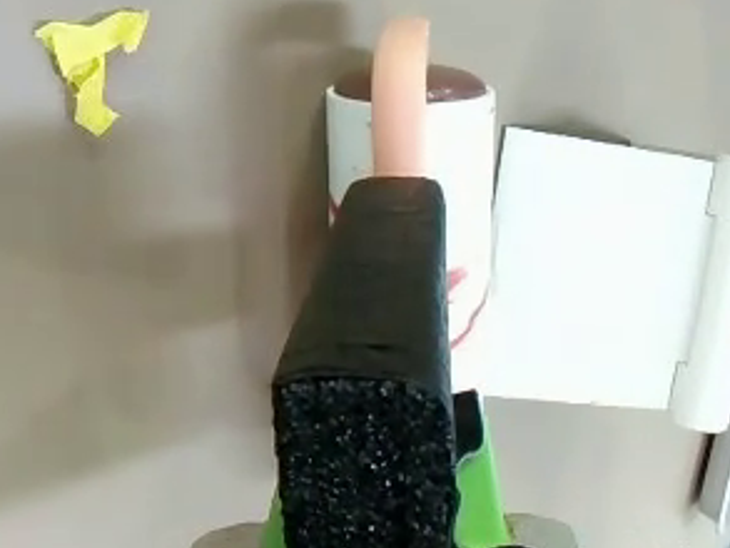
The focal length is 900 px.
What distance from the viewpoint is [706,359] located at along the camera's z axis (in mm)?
341

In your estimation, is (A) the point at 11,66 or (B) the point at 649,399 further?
(B) the point at 649,399

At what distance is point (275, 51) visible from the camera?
23.0 cm

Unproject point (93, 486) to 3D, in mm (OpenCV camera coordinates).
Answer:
(-66, 54, 214)

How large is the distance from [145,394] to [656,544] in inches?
21.96

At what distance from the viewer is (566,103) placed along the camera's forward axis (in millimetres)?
371

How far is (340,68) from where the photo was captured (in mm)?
252

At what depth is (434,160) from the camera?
227 mm

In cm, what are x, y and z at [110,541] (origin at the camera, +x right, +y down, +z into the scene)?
(-6.5, 7.1, 22.3)

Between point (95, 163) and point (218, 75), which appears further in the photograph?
point (218, 75)

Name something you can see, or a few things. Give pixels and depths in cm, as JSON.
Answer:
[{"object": "little yellow paper scrap", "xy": [90, 63], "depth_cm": 18.6}]

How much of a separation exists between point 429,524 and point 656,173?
0.264m

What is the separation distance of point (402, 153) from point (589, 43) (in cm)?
21.0

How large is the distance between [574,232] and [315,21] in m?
0.147

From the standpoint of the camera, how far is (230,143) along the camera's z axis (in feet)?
0.737

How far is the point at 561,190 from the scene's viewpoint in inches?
13.21

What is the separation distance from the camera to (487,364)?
0.342 metres

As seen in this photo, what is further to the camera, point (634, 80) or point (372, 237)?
point (634, 80)
